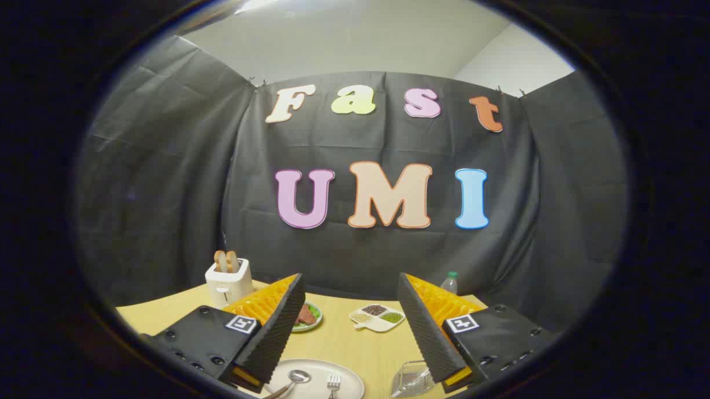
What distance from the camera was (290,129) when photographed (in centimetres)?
93.3

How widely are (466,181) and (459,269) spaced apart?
1.561 feet

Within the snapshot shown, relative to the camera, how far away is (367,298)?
775 millimetres

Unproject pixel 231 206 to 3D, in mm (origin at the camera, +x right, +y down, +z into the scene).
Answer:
(-712, 41, 923)

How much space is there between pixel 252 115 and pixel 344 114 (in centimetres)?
61.8

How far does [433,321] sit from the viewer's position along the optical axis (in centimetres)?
6.8

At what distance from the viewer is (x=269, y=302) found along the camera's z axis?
0.09 m

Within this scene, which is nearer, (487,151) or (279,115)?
(487,151)

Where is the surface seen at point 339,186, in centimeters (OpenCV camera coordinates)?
(-7.0, -6.8, 85.8)

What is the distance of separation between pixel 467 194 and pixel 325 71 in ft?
4.16

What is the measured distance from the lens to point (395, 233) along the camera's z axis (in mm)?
801

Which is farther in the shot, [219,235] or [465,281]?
[219,235]

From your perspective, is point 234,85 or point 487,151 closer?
point 487,151

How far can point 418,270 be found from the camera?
0.77 metres

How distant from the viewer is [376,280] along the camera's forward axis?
788 millimetres

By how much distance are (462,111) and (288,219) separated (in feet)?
3.71

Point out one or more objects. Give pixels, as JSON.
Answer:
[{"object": "white plate", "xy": [352, 388]}, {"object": "wire cutlery holder", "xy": [411, 380]}, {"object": "spoon", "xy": [297, 378]}]

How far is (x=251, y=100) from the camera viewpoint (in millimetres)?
992
